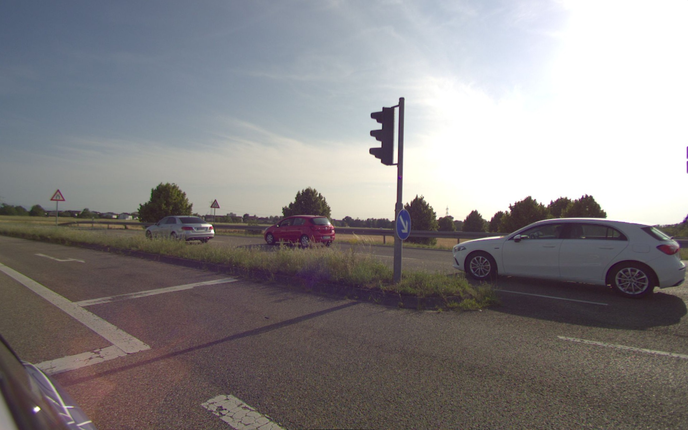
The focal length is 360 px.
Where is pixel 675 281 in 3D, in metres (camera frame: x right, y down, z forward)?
(5.70, 1.12, 6.04)

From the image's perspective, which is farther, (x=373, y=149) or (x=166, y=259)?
(x=166, y=259)

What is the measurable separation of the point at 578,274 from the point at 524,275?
3.16 feet

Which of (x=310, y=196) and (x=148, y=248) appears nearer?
(x=148, y=248)

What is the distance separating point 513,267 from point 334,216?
961cm

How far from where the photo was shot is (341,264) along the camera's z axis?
7.67 metres

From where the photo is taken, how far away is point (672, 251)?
612cm

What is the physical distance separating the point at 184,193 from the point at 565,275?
4297cm

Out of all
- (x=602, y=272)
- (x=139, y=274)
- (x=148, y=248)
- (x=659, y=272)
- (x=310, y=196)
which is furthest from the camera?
(x=310, y=196)

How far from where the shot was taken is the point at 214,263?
10.1m

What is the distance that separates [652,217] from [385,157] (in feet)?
16.7

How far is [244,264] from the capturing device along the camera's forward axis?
30.4ft

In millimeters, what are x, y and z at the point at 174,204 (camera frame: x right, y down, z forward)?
(-19421, -1090, 42221)

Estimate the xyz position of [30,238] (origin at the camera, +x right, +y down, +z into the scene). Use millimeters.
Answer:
(-19151, 1484, 22203)

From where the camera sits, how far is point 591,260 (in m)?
6.84

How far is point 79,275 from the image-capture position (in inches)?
356

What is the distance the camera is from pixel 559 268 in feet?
23.6

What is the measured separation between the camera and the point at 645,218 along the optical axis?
6595 millimetres

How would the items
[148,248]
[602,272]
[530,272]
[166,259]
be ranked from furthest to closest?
1. [148,248]
2. [166,259]
3. [530,272]
4. [602,272]

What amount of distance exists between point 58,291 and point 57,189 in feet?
64.3

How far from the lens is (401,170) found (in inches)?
274

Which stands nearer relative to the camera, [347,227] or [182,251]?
[182,251]

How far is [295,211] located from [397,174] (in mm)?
28815
